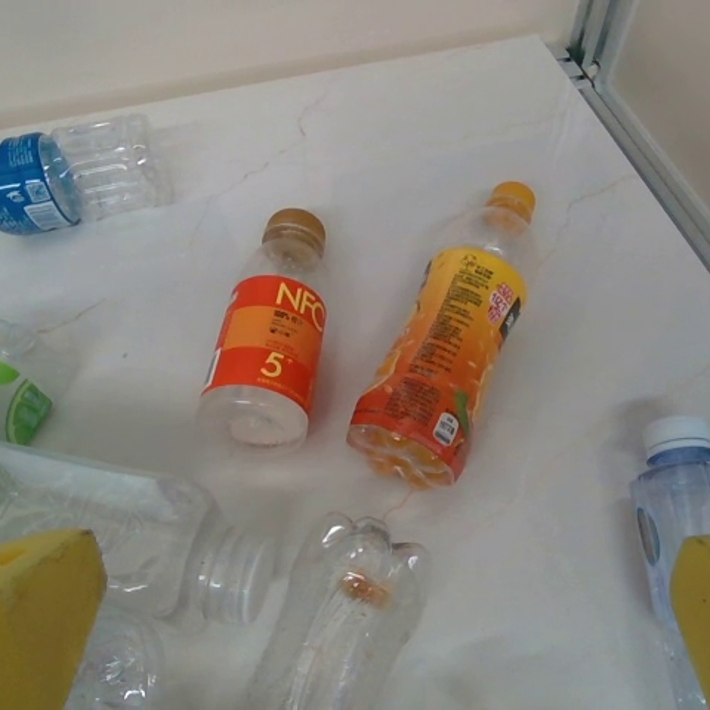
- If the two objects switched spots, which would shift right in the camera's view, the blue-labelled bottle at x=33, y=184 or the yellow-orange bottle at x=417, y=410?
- the blue-labelled bottle
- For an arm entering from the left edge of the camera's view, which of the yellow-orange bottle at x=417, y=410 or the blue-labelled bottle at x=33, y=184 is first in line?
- the blue-labelled bottle
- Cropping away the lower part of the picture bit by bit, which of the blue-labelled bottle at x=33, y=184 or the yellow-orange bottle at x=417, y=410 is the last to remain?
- the blue-labelled bottle
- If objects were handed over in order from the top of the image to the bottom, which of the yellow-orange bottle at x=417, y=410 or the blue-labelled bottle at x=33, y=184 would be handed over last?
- the yellow-orange bottle
